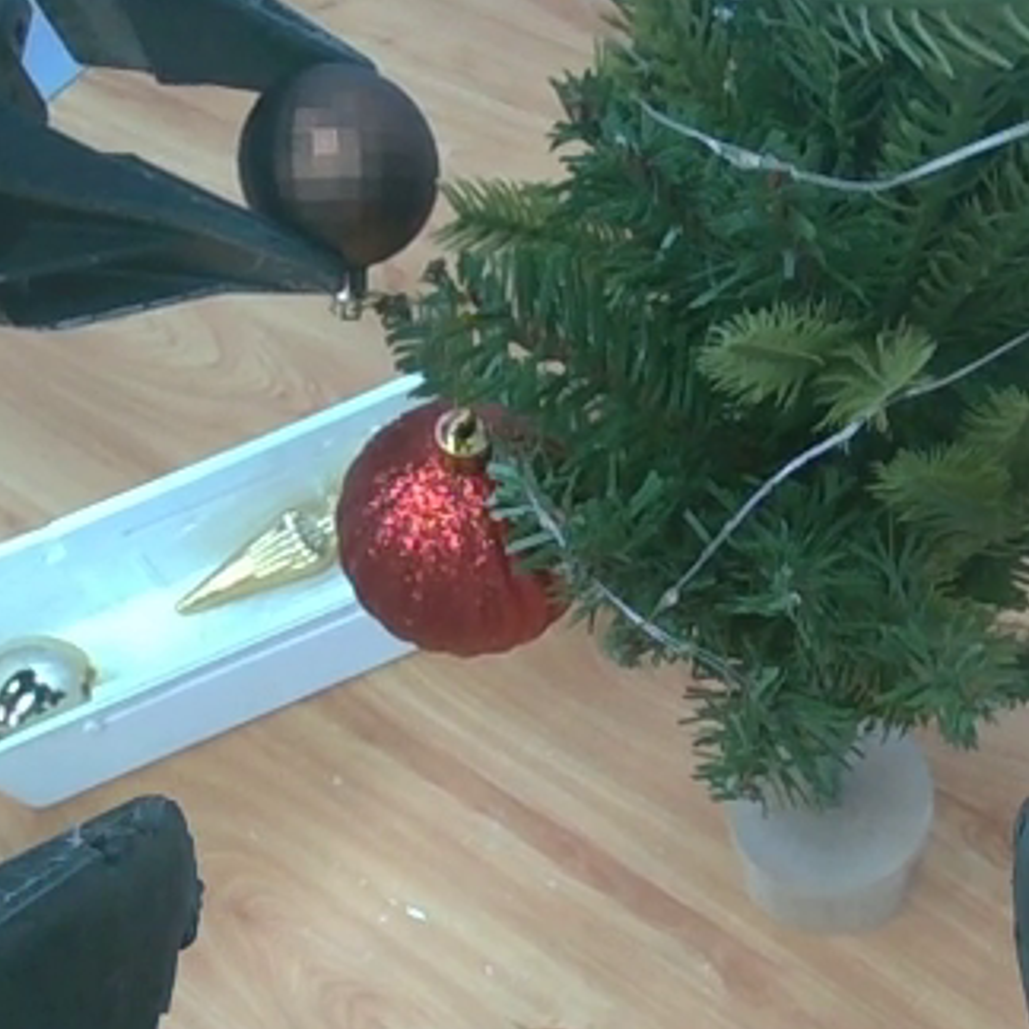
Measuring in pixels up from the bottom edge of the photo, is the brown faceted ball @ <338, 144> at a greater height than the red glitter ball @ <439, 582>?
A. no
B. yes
B
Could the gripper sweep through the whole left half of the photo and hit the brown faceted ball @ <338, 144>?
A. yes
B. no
A
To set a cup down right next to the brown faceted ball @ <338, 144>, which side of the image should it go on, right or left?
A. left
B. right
A
